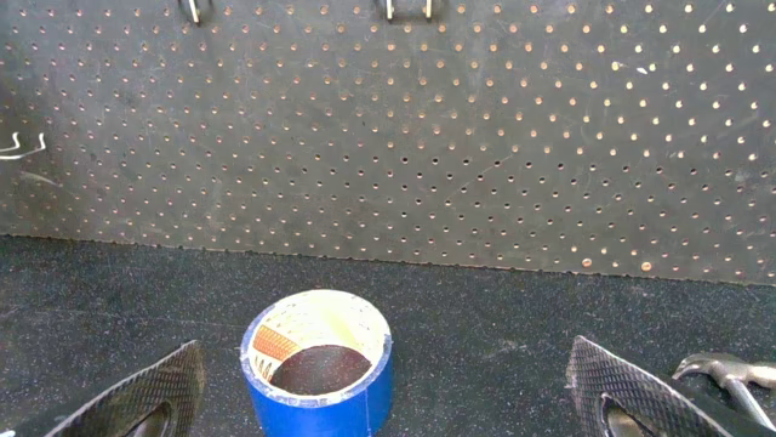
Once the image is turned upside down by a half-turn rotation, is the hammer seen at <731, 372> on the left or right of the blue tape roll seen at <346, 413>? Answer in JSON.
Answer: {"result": "left"}
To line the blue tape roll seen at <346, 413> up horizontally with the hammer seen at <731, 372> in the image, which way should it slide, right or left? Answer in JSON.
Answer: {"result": "right"}
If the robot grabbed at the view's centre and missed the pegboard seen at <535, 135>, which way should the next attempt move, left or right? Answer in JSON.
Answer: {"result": "right"}
